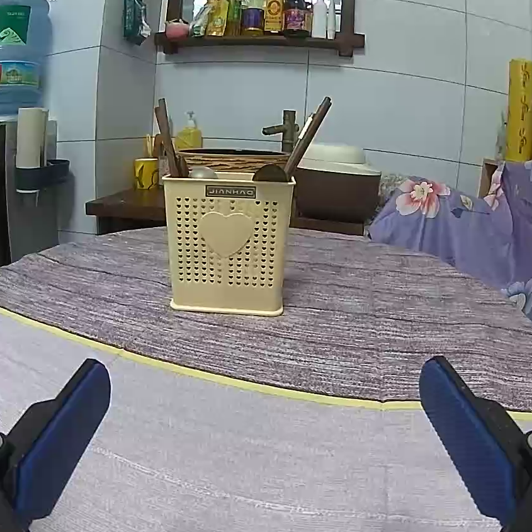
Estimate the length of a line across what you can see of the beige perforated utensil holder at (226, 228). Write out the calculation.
True size ≈ 13.0 cm
Edges: (168, 239), (285, 245)
Apparent size = √((285 − 168)² + (245 − 239)²) = 117 px
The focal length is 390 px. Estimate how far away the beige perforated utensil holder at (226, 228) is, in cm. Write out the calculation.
Depth = focal length × true size ÷ apparent size = 390 × 13.0 ÷ 117 = 43.3 cm
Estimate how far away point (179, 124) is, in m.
1.432
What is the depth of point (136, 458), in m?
0.227
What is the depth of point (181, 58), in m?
1.357
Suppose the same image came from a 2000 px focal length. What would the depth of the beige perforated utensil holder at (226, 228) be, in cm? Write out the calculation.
Depth = focal length × true size ÷ apparent size = 2000 × 13.0 ÷ 117 = 222.2 cm
